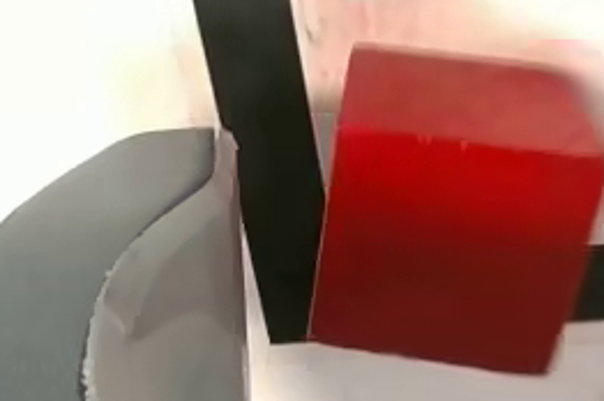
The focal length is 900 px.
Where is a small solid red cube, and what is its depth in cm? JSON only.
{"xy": [457, 206], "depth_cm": 13.7}
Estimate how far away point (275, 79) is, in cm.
17.4
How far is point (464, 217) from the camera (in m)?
0.138
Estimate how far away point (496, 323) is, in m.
0.145
